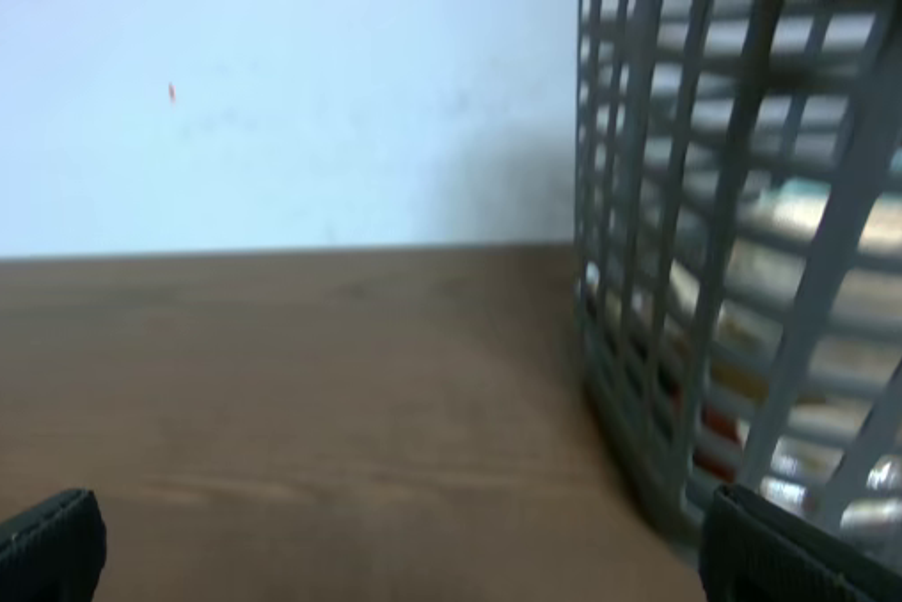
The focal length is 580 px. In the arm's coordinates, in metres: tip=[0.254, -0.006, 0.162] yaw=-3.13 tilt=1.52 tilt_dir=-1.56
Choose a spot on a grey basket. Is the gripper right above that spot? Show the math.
Grey basket: pixel (759, 123)
Going straight down, the gripper lands: below the image
Gap right in the image ≈ 0.116 m
Gap up in the image ≈ 0.111 m
Image right, in the arm's axes = (cos(yaw), sin(yaw)) = (cos(-3.13), sin(-3.13)) = (-1.000, -0.012)
Image up, in the arm's axes = (-sin(yaw), cos(yaw)) = (0.012, -1.000)
Move = gap right · image right + gap up · image up = 0.116 · (-1.000, -0.012) + 0.111 · (0.012, -1.000) = (-0.115, -0.112) m
New position = tip + move = (0.254, -0.006) + (-0.115, -0.112) = (0.139, -0.118) m
Length of the move = √((-0.115)² + (-0.112)²) = 0.161 m
Lined up (within 0.02 m)? 0.161 ≥ 0.02, so no
